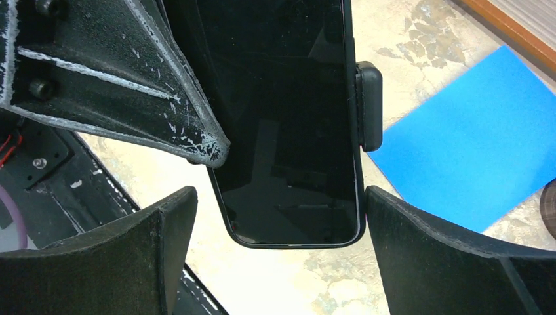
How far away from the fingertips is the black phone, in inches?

2.8in.

